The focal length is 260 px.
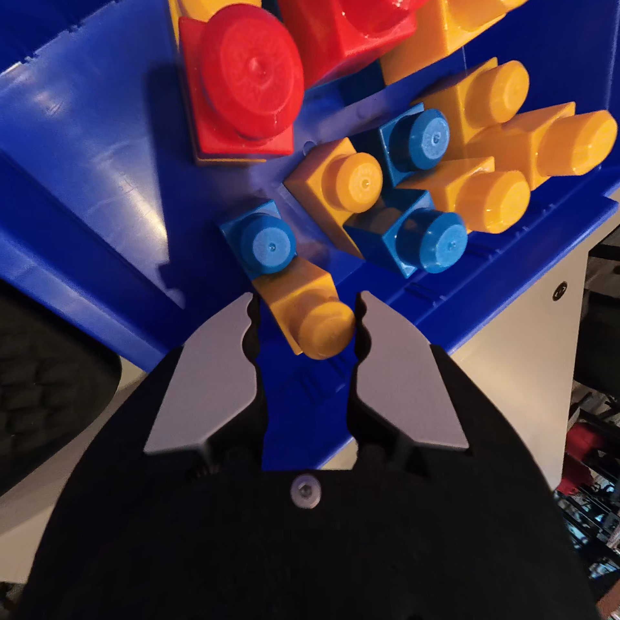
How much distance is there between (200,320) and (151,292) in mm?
37

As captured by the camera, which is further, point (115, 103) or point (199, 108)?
point (115, 103)

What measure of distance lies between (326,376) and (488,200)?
0.12 metres

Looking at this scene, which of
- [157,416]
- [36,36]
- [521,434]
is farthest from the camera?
[521,434]

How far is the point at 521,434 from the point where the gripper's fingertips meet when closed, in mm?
797

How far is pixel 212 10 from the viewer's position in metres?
0.08

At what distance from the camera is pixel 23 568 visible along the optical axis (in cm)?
20.3

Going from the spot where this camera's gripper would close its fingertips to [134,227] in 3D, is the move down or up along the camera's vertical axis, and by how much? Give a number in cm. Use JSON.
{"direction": "up", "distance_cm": 4.0}

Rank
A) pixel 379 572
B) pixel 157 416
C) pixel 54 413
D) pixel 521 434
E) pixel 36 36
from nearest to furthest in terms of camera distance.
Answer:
pixel 379 572
pixel 157 416
pixel 36 36
pixel 54 413
pixel 521 434

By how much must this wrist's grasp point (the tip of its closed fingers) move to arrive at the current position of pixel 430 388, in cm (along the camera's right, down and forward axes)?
(3.7, 3.0, -6.9)

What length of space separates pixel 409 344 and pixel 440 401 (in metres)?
0.02

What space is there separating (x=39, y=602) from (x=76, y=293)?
100 mm

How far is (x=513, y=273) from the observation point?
0.15 m

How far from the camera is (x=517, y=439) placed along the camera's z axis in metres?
0.06

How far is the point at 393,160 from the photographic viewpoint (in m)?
0.14

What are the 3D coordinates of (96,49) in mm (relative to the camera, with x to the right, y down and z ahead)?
(-94, -115, 114)

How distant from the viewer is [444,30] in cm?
9.5

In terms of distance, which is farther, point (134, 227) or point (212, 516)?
point (134, 227)

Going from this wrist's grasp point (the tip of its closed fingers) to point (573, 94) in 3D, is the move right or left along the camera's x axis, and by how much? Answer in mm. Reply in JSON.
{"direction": "right", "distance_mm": 157}

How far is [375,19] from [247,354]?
4.55 inches

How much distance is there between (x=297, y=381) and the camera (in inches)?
6.60

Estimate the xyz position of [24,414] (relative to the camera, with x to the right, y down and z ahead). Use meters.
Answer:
(-0.158, 0.058, 0.144)

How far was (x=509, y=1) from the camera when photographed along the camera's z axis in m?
0.08

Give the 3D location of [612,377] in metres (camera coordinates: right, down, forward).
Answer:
(0.978, 0.217, 0.840)

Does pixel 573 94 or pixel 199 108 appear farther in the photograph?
pixel 573 94

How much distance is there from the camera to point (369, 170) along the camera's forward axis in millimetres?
123

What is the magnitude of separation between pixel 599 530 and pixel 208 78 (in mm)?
6459
